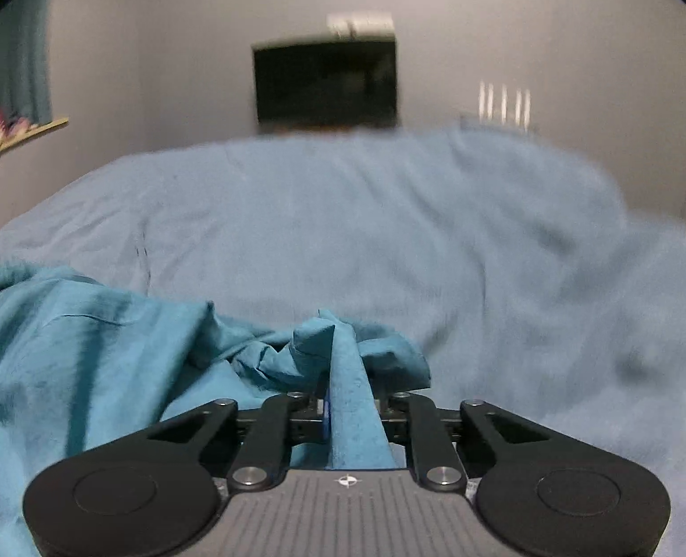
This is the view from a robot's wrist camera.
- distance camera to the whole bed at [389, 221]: 15.4 in
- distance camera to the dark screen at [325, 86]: 60.1 in
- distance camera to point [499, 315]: 10.0 in
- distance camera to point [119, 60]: 61.5 in
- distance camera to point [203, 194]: 20.3 in
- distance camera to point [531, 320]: 9.8 in
